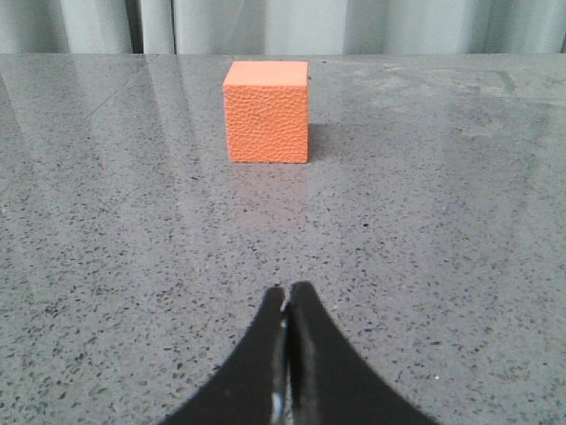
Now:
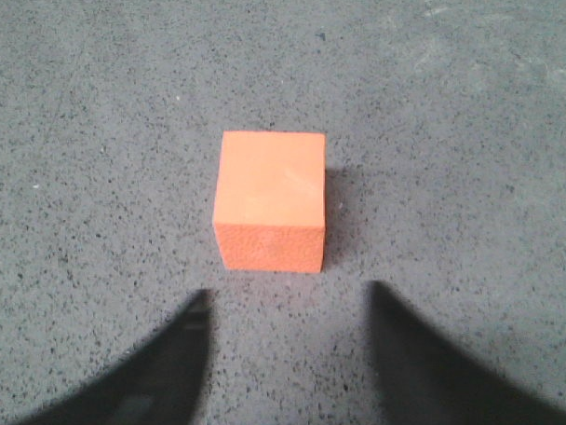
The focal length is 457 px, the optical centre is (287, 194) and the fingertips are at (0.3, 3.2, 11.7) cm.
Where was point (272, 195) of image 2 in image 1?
[268, 76]
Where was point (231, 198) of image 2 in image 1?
[238, 76]
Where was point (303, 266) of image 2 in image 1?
[293, 150]
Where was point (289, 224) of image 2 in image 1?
[280, 84]
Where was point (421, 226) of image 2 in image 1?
[388, 144]
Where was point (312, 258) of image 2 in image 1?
[299, 136]
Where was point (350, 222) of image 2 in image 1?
[332, 143]
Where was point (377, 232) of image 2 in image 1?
[353, 147]
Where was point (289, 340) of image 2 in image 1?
[279, 190]
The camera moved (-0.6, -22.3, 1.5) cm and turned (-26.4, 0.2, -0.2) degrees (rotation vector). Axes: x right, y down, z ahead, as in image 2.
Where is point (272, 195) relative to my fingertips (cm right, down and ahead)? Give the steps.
Same point in image 1: (268, 76)
Lens distortion: small
Without the rotation = (268, 76) rotated by (26.4, -0.2, 0.2) degrees = (262, -202)
Shift in y = -202 - 195 = -397 px
Pixels from centre = -202 - 194 = -396 px
Depth = (focal length × move down - pixels from centre × move ahead) / shift = (457 × (-22.3) - (-396) × 1.5) / (-397) = (-10191.1 - (-594)) / (-397) = -9597.1 / (-397) = 24.2 cm
Right of the camera = (x - centre x) × depth / focal length = (272 - 287) × 24.2 / 457 = -0.8 cm
Down from the camera = (y - centre y) × depth / focal length = (195 - 194) × 24.2 / 457 = 0.1 cm
Offset = (right, down, depth) - fingertips = (-0.8, 0.1, 24.2) - (0.3, 3.2, 11.7) = (-1.1, -3.1, 12.5) cm
Between the fingers? no
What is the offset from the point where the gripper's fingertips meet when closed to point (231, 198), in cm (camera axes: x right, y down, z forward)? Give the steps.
Same point in image 1: (238, 76)
Lens distortion: small
Without the rotation = (238, 76) rotated by (26.4, -0.2, 0.2) degrees = (223, -202)
Shift in y = -202 - 198 = -400 px
Pixels from centre = -202 - 194 = -396 px
Depth = (focal length × move down - pixels from centre × move ahead) / shift = (457 × (-22.3) - (-396) × 1.5) / (-400) = (-10191.1 - (-594)) / (-400) = -9597.1 / (-400) = 24.0 cm
Right of the camera = (x - centre x) × depth / focal length = (231 - 287) × 24.0 / 457 = -2.9 cm
Down from the camera = (y - centre y) × depth / focal length = (198 - 194) × 24.0 / 457 = 0.2 cm
Offset = (right, down, depth) - fingertips = (-2.9, 0.2, 24.0) - (0.3, 3.2, 11.7) = (-3.2, -3.0, 12.3) cm
Between the fingers? no
